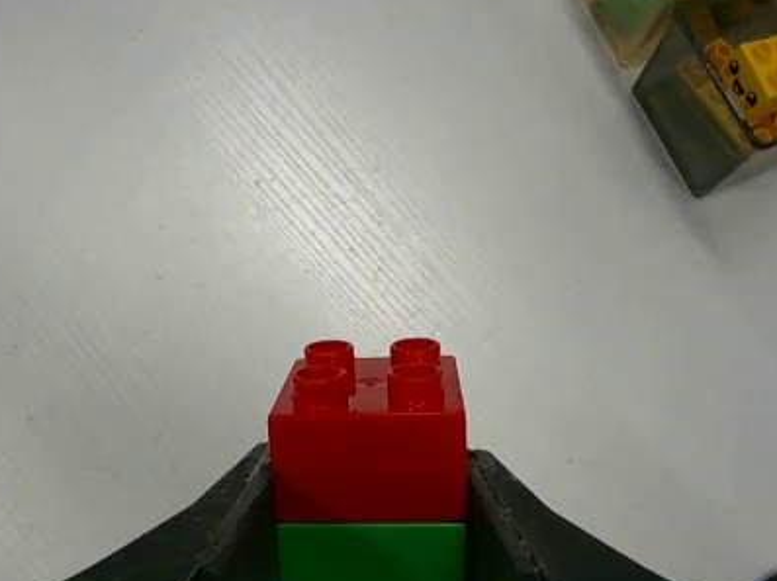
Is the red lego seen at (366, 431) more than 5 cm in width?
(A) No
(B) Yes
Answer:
(A) No
